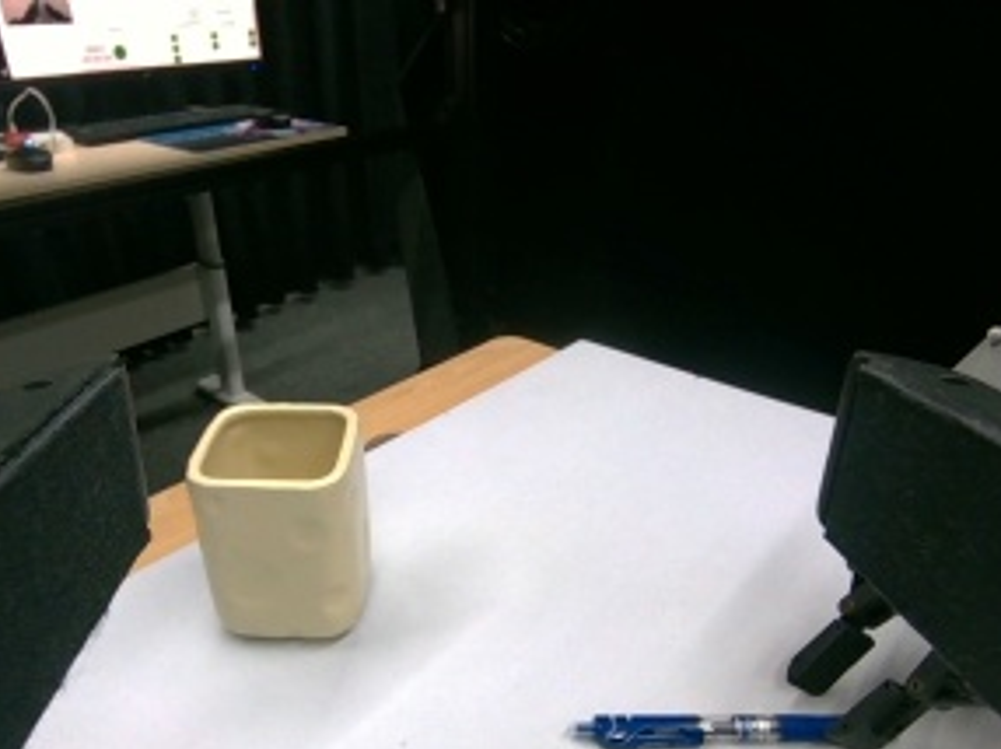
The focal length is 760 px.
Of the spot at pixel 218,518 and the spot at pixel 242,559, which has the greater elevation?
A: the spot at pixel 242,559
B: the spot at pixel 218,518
B
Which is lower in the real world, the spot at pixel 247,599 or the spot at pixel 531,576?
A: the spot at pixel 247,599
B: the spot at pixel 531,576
B
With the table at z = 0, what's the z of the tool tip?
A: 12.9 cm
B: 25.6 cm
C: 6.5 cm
B
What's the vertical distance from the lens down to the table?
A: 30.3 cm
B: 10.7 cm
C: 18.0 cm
A
